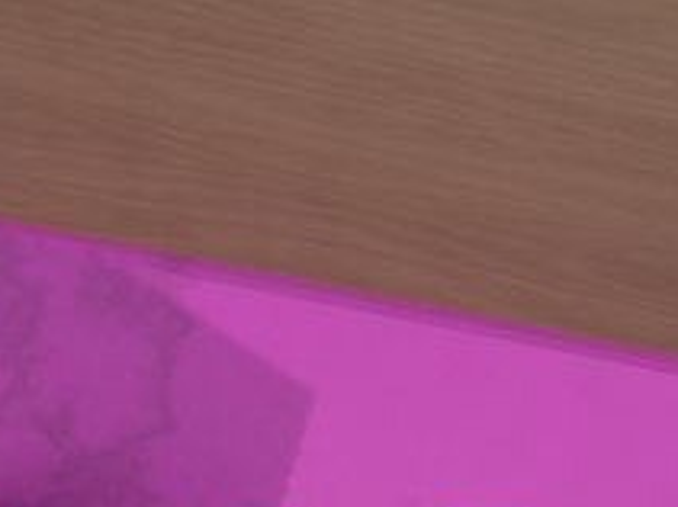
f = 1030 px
Depth reading at the spot at (477,450)? [mm] 218mm
dist the spot at (512,389) to the spot at (339,62)? [mm] 661mm
Which one is closer to the lens, the spot at (339,62) or the spot at (512,389), in this image? the spot at (512,389)
How much distance lies between the spot at (634,438) and the spot at (139,396), point to point? [mm] 107mm
Checking: how far is the spot at (563,216) from my camera right now? [mm] 853mm
Estimate the distance from the camera to the spot at (634,438). [mm] 217mm
